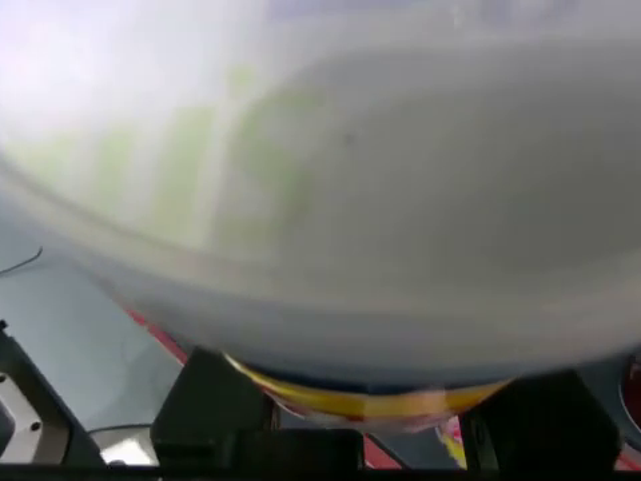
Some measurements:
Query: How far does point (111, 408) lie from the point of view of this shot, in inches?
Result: Somewhere near 46.2 in.
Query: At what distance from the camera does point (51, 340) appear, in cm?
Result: Roughly 127.5 cm.
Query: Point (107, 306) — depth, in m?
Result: Somewhere near 1.283 m.
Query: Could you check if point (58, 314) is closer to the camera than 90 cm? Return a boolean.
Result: False
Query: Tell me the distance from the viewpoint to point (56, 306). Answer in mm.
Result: Looks like 1311 mm.
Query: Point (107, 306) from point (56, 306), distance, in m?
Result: ~0.168 m
